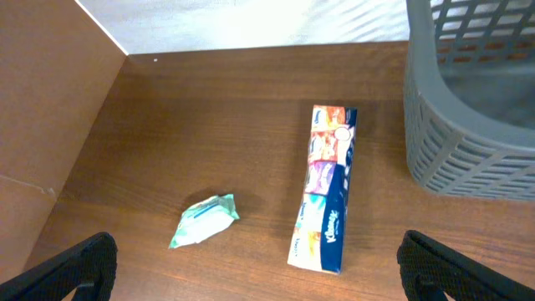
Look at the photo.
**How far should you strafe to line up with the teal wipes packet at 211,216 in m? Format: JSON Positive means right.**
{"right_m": -0.095}

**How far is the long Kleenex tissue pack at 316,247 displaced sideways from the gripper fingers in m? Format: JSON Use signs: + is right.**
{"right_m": 0.068}

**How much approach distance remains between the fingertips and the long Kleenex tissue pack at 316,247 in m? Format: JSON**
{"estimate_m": 0.214}

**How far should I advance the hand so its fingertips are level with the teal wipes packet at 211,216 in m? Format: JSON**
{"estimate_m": 0.286}

